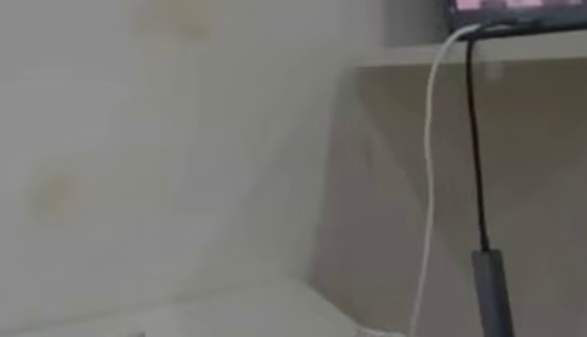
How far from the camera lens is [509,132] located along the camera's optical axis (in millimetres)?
777

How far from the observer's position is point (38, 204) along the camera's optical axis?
20.97 inches

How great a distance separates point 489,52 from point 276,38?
9.73 inches

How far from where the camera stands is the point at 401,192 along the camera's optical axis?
2.379 ft

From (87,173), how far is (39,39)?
14.0 centimetres

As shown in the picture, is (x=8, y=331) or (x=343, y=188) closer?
(x=8, y=331)

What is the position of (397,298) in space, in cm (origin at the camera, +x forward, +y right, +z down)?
(74.3, 13.8, 17.8)

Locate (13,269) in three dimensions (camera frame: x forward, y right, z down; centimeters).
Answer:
(52.9, -29.3, 10.5)

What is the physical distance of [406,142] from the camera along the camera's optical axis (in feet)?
2.353

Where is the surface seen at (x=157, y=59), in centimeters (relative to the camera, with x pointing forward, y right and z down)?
(57.0, -14.5, -11.5)

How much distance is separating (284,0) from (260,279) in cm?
32.5

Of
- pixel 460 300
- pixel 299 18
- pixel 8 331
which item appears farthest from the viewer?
pixel 460 300

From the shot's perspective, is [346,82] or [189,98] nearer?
[189,98]

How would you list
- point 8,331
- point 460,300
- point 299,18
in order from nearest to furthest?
point 8,331
point 299,18
point 460,300

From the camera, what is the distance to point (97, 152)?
55.4 cm

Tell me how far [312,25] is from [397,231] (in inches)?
11.28

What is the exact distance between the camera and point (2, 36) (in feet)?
1.648

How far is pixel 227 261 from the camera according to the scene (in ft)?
2.074

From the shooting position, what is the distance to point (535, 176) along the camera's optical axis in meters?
0.807

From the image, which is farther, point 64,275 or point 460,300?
point 460,300

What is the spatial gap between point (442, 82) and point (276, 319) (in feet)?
1.219

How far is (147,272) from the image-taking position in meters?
0.592

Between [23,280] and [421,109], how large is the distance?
0.517m
